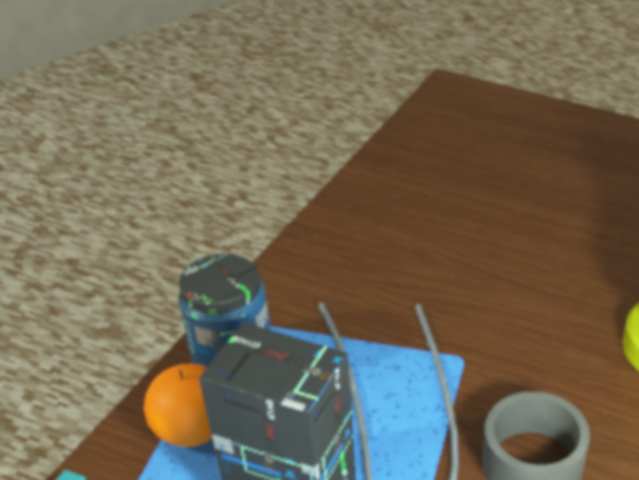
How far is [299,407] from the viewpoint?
0.674m

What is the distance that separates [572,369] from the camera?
90.3cm

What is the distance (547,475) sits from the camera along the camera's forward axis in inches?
29.61

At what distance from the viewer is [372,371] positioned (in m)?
0.921

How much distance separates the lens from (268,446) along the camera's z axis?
72.0 cm

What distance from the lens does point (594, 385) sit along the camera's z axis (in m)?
0.884

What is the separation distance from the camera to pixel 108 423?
2.938ft

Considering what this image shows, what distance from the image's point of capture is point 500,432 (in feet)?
2.715

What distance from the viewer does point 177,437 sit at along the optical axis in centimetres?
83.0
